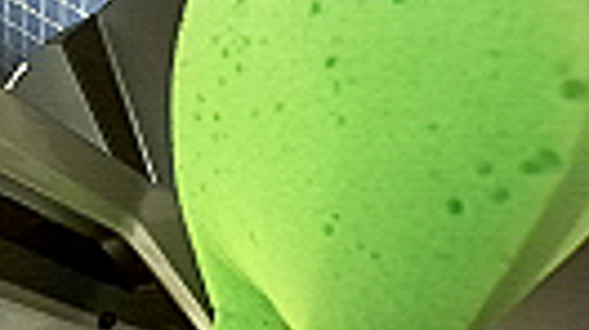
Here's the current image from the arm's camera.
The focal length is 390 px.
[request] Let me know whether point [24, 167] is farther from the camera than 0.081 m.
[reply] Yep.
[request] Which one's further back, point [167, 158] or point [171, 283]?
[reply] Point [167, 158].
[request] Q: distance between point [167, 158] and point [171, 283] in metres?
[reply] 0.201 m.
[request] quick check: point [73, 247] or point [127, 37] closer to cam?
[reply] Point [73, 247].
[request] Depth of point [109, 33] from the viewer in metres?
[reply] 0.382 m.
[request] Compute the depth of point [180, 287] in camera coordinates. Give it in metres.
[reply] 0.185 m.
[request] In three-dimensional space, how far apart are point [24, 167] and point [73, 247] in metres?
[reply] 0.048 m.
[request] I'd like to know the distance between point [109, 33] and point [180, 287]. Give it in metres.
[reply] 0.302 m.
